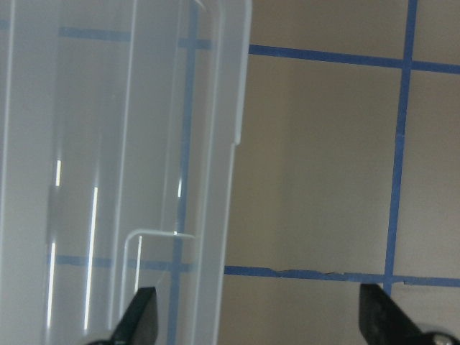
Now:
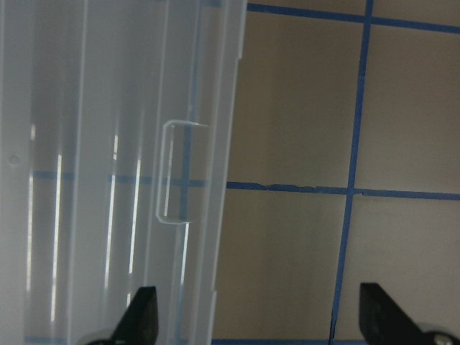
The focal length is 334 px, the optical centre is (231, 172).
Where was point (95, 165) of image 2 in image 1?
[64, 246]
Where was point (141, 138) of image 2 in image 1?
[121, 212]
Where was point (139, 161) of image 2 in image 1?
[118, 241]
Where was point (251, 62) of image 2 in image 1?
[261, 119]
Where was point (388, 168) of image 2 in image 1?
[437, 249]
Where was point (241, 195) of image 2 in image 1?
[248, 284]
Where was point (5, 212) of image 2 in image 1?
out of view
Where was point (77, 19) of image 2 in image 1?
[47, 68]
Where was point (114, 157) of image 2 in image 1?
[87, 236]
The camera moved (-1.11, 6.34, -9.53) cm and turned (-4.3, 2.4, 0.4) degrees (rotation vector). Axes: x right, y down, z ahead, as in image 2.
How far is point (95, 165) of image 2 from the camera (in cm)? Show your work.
Match in image 1: (64, 246)
Lens distortion: small
With the camera's turn undone = (64, 246) rotated by (4.3, -2.4, -0.4) degrees = (49, 223)
Parallax in y = 223 − 165 = 58 px
Pixels from centre = 223 − 172 = 51 px
Depth = (focal length × move down − pixels from centre × move ahead) / parallax = (334 × 6.34 − 51 × (-9.53)) / 58 = (2117.56 − (-486.03)) / 58 = 2603.59 / 58 = 44.9 cm
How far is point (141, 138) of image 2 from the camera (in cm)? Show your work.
Match in image 1: (121, 212)
Lens distortion: small
With the camera's turn undone = (121, 212) rotated by (4.3, -2.4, -0.4) degrees = (106, 188)
Parallax in y = 188 − 138 = 50 px
Pixels from centre = 188 − 172 = 16 px
Depth = (focal length × move down − pixels from centre × move ahead) / parallax = (334 × 6.34 − 16 × (-9.53)) / 50 = (2117.56 − (-152.48)) / 50 = 2270.04 / 50 = 45.4 cm
